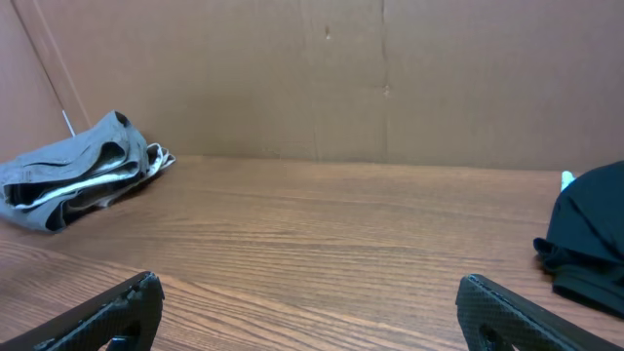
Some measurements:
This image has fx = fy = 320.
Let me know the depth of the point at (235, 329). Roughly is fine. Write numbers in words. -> Thirty-one centimetres
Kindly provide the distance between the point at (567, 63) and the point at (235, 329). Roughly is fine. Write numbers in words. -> Fifty-nine centimetres
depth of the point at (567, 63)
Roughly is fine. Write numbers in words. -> Forty-eight centimetres
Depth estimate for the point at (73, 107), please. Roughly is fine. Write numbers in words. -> Eighty-eight centimetres
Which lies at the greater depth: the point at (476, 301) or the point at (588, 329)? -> The point at (588, 329)
